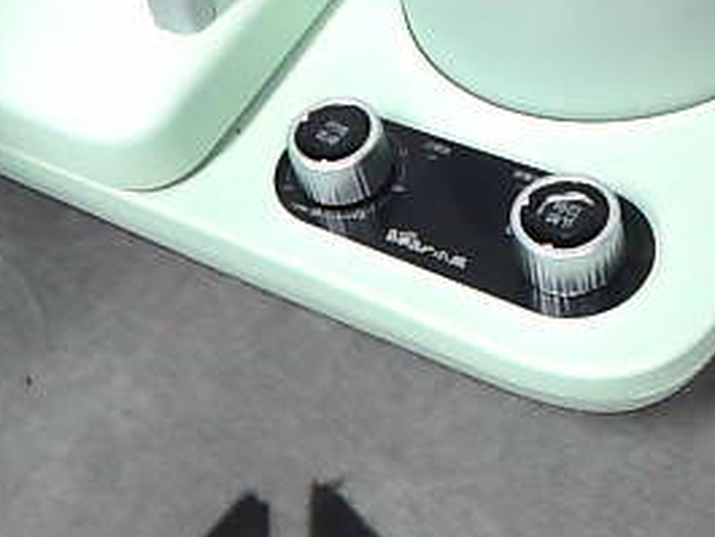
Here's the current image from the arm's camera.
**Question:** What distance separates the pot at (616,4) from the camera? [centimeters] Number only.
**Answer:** 37.2

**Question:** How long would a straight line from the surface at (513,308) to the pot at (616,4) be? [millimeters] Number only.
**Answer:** 98

